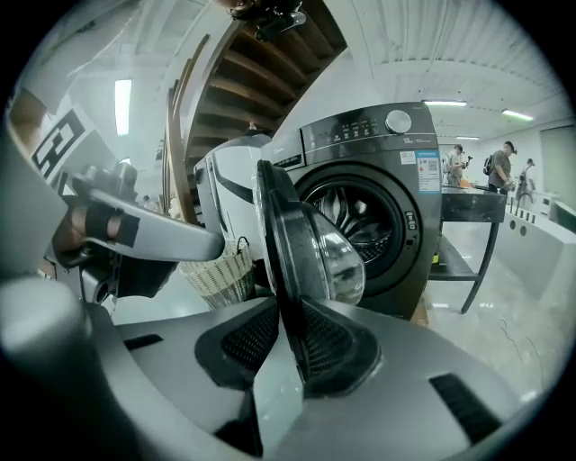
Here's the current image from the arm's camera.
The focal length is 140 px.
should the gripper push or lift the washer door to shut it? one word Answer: Push
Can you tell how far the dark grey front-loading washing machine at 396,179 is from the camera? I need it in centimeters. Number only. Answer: 29.0
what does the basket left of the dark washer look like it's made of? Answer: It looks like woven wicker.
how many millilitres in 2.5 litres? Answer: 2500 millilitres
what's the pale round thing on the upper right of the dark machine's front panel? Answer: It's a control knob.
